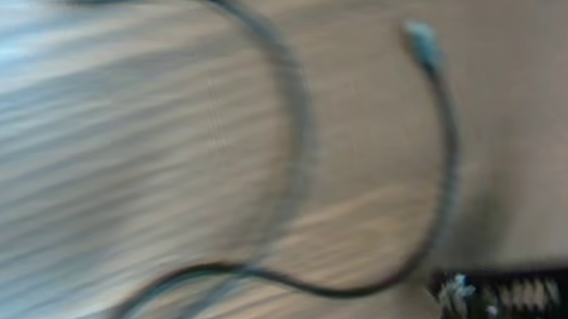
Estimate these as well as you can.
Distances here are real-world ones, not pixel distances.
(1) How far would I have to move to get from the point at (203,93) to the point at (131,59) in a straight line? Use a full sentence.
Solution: As the crow flies, the point at (203,93) to the point at (131,59) is 38 millimeters.
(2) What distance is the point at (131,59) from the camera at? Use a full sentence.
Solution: The distance from the camera to the point at (131,59) comes out to 191 millimeters.
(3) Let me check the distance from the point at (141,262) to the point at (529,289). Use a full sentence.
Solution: A string stretched from the point at (141,262) to the point at (529,289) would measure 221 millimeters.
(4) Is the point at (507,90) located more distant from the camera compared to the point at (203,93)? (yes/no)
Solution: yes
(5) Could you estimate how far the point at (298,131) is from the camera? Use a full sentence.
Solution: The picture puts the point at (298,131) at a depth of 259 millimeters.
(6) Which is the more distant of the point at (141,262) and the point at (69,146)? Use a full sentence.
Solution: Measured from the camera, the farther of the point at (141,262) and the point at (69,146) is the point at (141,262).
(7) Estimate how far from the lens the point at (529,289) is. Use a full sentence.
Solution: Measured from the camera, the point at (529,289) is 302 millimeters away.
